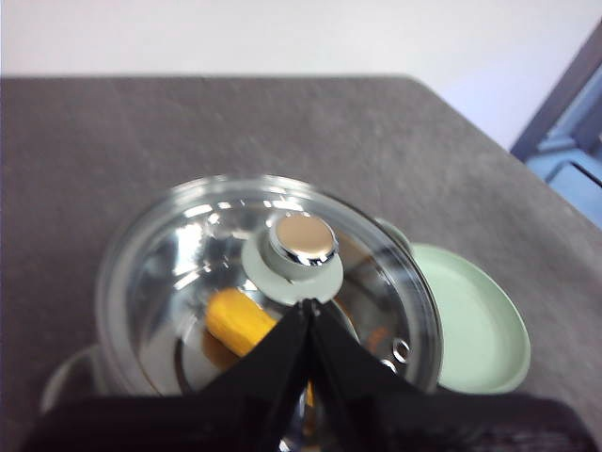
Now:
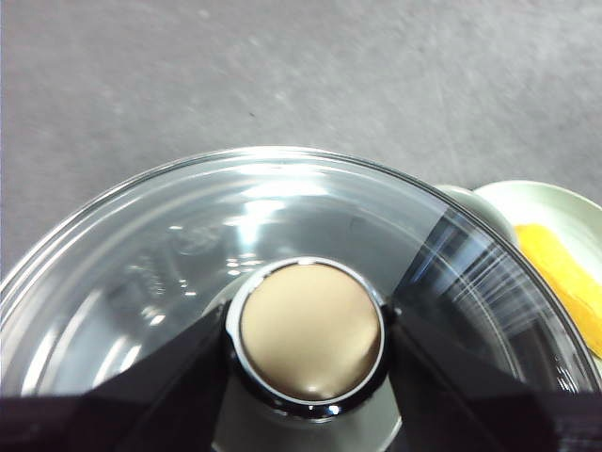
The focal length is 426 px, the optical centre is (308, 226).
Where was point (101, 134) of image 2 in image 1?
[138, 177]
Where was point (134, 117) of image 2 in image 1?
[163, 171]
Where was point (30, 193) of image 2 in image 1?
[82, 206]
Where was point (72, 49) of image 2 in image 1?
[122, 122]
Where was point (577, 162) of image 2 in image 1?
[468, 246]
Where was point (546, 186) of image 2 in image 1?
[444, 254]
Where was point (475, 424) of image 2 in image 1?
on the gripper
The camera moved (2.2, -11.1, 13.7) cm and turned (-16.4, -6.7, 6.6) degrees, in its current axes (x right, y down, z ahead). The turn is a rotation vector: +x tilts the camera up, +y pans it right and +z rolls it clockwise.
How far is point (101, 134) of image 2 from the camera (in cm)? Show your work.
In image 1: (138, 177)
Lens distortion: small
With the camera's turn undone = (138, 177) rotated by (16.4, 6.7, -6.6) degrees = (172, 69)
Shift in x = 172 - 101 = 71 px
Pixels from centre = 172 - 308 = -136 px
Depth = (focal length × move right - pixels from centre × move ahead) / shift = (426 × 2.2 - (-136) × 13.7) / 71 = (937.2 - (-1863.2)) / 71 = 2800.4 / 71 = 39.4 cm
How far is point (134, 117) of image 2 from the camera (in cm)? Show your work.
In image 1: (163, 171)
Lens distortion: small
With the camera's turn undone = (163, 171) rotated by (16.4, 6.7, -6.6) degrees = (195, 59)
Shift in x = 195 - 134 = 61 px
Pixels from centre = 195 - 308 = -113 px
Depth = (focal length × move right - pixels from centre × move ahead) / shift = (426 × 2.2 - (-113) × 13.7) / 61 = (937.2 - (-1548.1)) / 61 = 2485.3 / 61 = 40.7 cm
